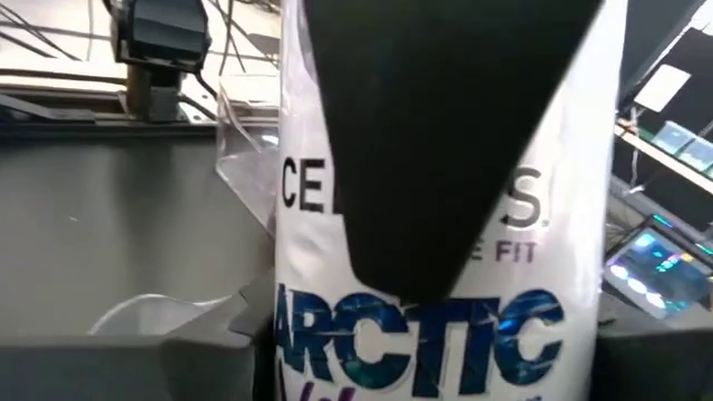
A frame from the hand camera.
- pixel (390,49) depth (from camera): 4.4 cm
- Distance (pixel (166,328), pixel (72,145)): 29.0 cm
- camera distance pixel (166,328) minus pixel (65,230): -10.3 cm
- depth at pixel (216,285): 31.9 cm
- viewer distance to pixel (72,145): 36.9 cm
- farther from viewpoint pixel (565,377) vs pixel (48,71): pixel (48,71)
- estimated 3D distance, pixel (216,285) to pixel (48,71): 34.3 cm
